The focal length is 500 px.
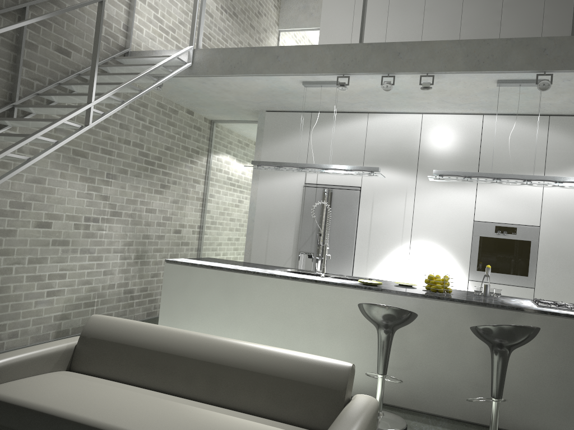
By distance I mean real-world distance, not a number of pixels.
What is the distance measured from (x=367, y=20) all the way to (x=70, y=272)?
20.9 feet

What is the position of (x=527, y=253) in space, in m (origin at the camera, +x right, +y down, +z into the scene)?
(2.72, 0.43, 5.62)

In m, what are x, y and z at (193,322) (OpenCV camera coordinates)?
(-0.92, 1.06, 4.88)

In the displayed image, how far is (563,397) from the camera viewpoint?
12.4 ft

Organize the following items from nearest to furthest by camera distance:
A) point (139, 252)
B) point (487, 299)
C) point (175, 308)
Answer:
point (487, 299) < point (175, 308) < point (139, 252)

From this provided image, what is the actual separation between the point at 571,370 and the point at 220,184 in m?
5.37

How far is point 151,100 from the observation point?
639cm

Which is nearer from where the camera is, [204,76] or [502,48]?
[502,48]

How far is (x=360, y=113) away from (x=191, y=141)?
2565 mm

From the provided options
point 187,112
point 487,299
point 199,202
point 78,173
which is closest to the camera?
point 487,299

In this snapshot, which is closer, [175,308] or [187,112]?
[175,308]

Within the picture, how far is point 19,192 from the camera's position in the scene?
4.64m

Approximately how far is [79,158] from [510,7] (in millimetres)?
6823

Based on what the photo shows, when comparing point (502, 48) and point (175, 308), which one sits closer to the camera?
point (502, 48)

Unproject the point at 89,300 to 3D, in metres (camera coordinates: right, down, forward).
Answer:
(-2.24, 0.97, 5.64)

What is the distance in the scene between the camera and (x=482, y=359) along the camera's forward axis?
3974 mm

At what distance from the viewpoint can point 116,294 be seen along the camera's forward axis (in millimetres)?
6060

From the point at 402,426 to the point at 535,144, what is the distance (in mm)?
3665

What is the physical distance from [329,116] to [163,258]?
9.86ft

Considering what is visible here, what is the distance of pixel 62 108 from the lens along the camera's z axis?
13.9ft

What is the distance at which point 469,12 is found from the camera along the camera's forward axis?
8039mm

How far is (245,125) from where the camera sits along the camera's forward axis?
7.65 metres

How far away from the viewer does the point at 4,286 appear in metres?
4.57
